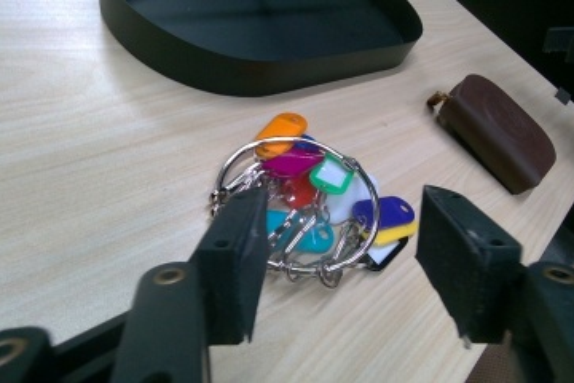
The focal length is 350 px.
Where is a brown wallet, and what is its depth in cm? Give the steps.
Pixel: (499, 133)
Opposite edges: (454, 88), (543, 177)
Size in the image = √((543 - 454)² + (177 - 88)²) = 126 px
Actual size ≈ 10.1 cm
Distance from the camera = focal length × actual size / size in the image = 350 × 10.1 / 126 = 28.1 cm
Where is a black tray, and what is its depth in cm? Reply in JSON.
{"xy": [236, 47], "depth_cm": 25.2}
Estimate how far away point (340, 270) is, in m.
0.174
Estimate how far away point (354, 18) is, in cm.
35.6
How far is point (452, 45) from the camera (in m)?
0.433
